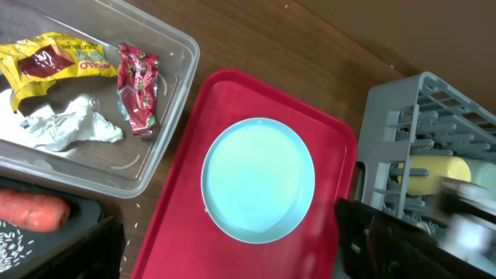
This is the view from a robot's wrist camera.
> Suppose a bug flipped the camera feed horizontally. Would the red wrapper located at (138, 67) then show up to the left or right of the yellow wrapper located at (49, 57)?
Left.
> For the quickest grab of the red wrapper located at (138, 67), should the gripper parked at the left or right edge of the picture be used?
Left.
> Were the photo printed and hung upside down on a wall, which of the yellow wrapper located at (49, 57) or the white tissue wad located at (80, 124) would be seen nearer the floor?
The yellow wrapper.
